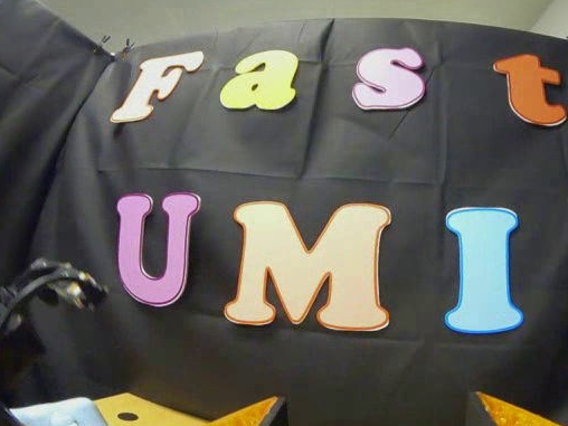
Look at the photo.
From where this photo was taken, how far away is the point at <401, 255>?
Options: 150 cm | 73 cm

73 cm

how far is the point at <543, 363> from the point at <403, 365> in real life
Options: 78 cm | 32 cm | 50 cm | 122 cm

32 cm

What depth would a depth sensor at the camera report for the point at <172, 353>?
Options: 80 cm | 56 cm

80 cm

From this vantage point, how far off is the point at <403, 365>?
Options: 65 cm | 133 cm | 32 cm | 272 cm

65 cm

